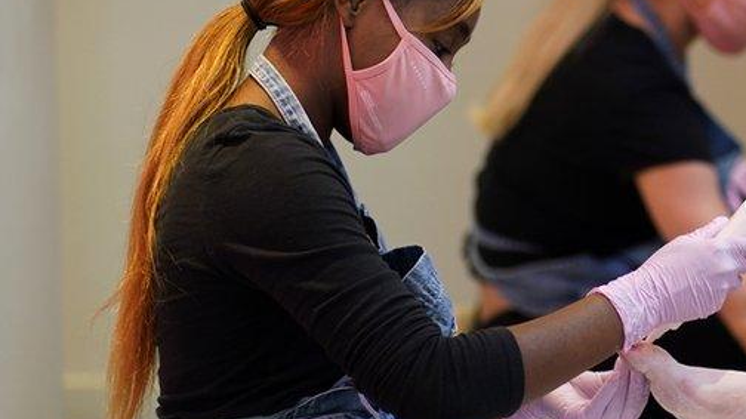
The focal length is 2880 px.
Checking: how far is the pink face mask at pixel (394, 89) from my camera right now? Round it.
Answer: 271 cm
How far away from the viewer does the pink latex glove at pixel (683, 280) sit? Round it.
Answer: 272 cm
